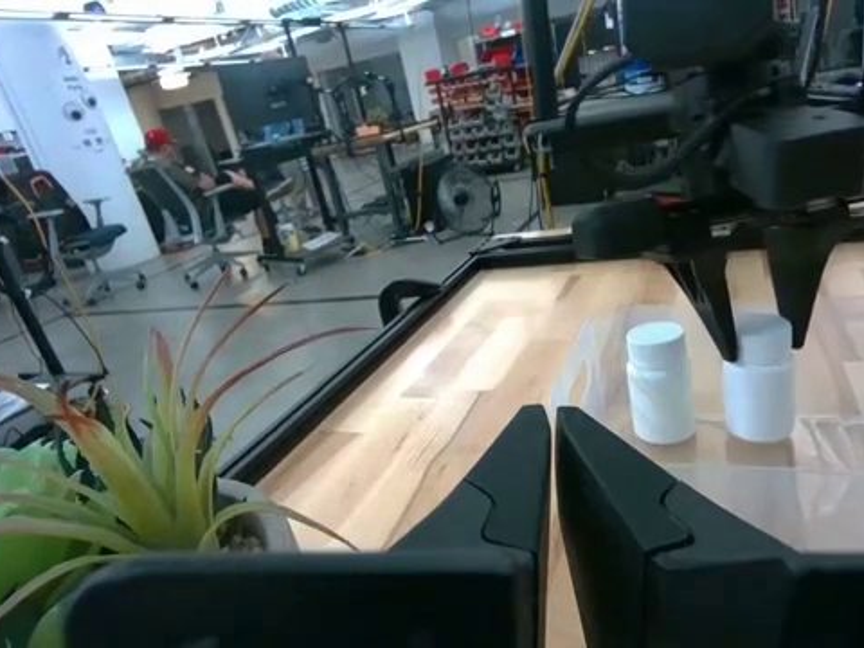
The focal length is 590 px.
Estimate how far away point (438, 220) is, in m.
3.744
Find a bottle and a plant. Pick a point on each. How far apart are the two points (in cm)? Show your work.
Bottle: at (659, 378), depth: about 35.2 cm
Plant: at (146, 510), depth: about 14.2 cm
Difference across the image: about 18.5 cm
Depth difference = 35.2 - 14.2 = 21.0 cm
Total distance = sqrt(difference across the image^2 + depth difference^2) = sqrt(18.5^2 + 21.0^2) = 28.0 cm
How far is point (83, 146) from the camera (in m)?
3.617
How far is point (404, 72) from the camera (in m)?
4.064
